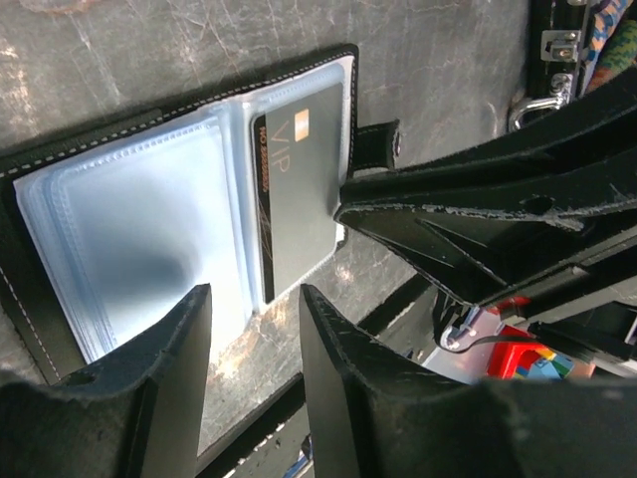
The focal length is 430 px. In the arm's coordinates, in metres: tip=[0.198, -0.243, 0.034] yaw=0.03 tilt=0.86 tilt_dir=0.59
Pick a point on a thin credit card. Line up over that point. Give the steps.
Thin credit card: pixel (296, 131)
Going straight down, the gripper lands at: (213, 270)
Error right in the image ~ 0.042 m
Error up in the image ~ 0.046 m
Image right, in the arm's axes = (cos(yaw), sin(yaw)) = (cos(0.03), sin(0.03)) = (1.000, 0.030)
Image up, in the arm's axes = (-sin(yaw), cos(yaw)) = (-0.030, 1.000)
Move = error right * image right + error up * image up = 0.042 * (1.000, 0.030) + 0.046 * (-0.030, 1.000) = (0.041, 0.047) m
Target = tip + move = (0.198, -0.243) + (0.041, 0.047) = (0.239, -0.196) m
Distance to move = sqrt(0.041**2 + 0.047**2) = 0.062 m
Lined up to begin with (within 0.02 m)? 0.062 >= 0.02, so no
